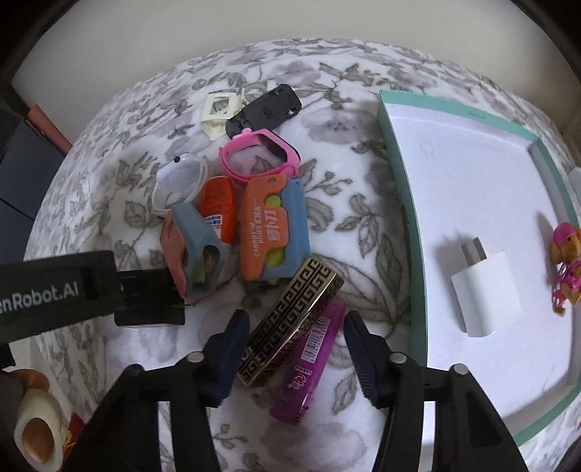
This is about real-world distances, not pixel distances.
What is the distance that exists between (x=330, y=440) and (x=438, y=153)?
0.226m

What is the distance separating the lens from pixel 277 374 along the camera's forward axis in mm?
119

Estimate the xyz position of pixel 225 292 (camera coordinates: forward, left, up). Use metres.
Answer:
(0.139, 0.045, -0.024)

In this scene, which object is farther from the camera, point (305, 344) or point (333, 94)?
point (333, 94)

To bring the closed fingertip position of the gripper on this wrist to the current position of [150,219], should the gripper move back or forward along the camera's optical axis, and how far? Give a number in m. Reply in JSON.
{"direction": "forward", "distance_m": 0.042}

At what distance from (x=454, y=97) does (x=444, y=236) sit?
8.35 inches

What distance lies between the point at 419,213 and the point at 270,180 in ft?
0.336

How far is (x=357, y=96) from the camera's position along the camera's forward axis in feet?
0.592

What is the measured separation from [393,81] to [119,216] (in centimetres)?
34.5

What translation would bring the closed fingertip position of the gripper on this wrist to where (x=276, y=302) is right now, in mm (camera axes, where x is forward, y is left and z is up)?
(-14, 11, 12)

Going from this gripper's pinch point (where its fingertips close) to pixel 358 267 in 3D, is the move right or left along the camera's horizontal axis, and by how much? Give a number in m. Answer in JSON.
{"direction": "right", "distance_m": 0.038}

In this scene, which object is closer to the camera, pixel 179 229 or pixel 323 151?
pixel 179 229

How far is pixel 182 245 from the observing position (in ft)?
0.373

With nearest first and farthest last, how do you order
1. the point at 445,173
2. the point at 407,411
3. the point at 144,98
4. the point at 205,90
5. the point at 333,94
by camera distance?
the point at 407,411, the point at 445,173, the point at 333,94, the point at 205,90, the point at 144,98

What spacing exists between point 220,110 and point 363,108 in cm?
13.8

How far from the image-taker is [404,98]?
0.142 metres

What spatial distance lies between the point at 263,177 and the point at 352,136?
89mm

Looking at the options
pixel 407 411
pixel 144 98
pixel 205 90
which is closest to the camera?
pixel 407 411

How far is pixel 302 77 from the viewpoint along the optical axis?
202 mm

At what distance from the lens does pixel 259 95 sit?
7.77 inches

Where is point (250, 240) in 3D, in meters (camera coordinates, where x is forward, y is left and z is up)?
(0.125, 0.025, 0.009)

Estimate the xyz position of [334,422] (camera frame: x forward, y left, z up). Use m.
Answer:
(0.104, -0.024, -0.099)

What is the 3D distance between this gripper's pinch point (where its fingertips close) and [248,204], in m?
0.074

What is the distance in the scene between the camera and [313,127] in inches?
6.80

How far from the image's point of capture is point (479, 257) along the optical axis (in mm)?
102

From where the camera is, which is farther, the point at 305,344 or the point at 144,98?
the point at 144,98

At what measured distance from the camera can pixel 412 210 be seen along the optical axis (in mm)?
107
